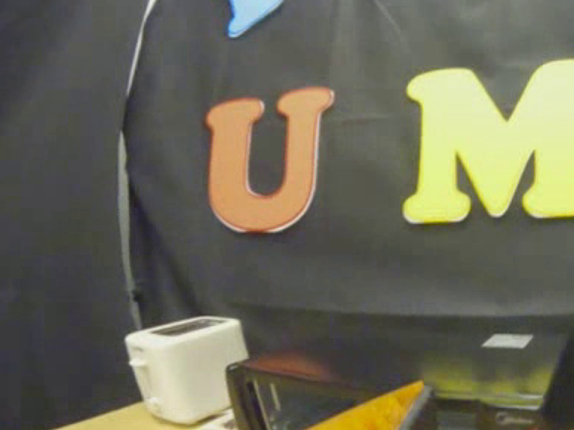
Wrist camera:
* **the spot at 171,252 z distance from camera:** 1009 mm
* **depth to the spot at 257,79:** 985 mm
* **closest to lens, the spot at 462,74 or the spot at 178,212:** the spot at 462,74
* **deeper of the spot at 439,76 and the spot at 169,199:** the spot at 169,199
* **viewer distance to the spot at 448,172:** 752 mm
